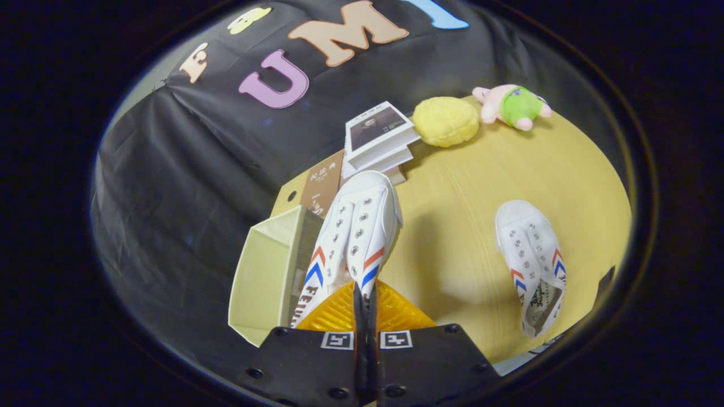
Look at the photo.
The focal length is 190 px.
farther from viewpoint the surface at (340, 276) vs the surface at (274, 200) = surface at (274, 200)
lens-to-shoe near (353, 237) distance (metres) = 0.147
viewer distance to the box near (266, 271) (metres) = 0.337
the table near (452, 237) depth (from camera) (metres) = 0.287
